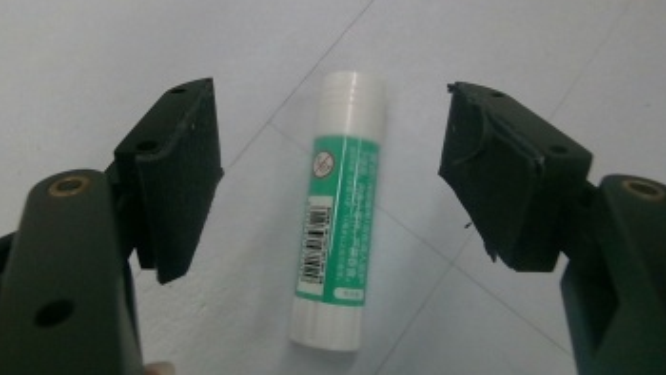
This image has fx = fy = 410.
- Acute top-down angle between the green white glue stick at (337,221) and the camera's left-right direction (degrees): 82°
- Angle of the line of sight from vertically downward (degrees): 9°
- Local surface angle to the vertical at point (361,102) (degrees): 77°
